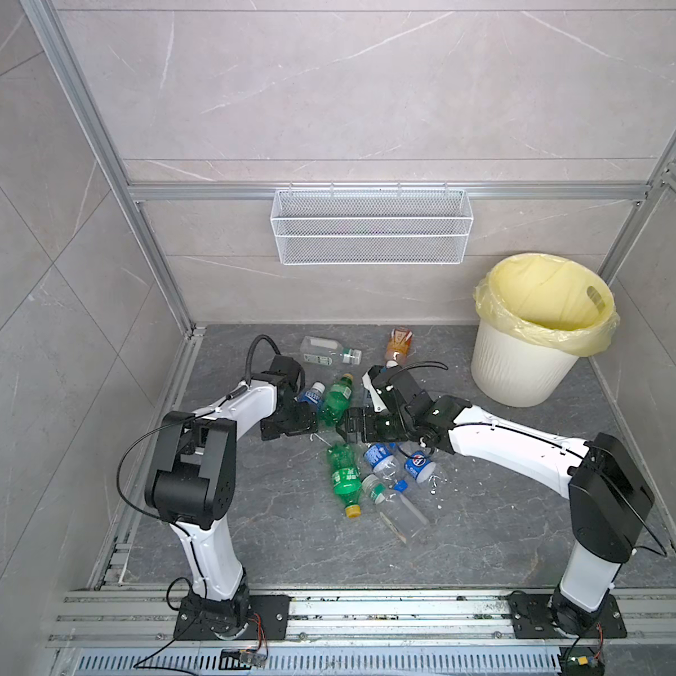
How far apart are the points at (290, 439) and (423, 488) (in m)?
0.323
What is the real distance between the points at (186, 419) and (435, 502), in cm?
57.6
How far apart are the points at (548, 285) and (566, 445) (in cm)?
62.4
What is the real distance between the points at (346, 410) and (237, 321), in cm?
64.9
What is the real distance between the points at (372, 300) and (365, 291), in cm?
3.6
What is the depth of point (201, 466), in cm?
50.7
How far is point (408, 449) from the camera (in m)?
0.938
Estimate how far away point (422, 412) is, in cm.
66.9
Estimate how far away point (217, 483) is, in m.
0.501
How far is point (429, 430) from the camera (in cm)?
62.2
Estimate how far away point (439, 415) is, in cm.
62.7
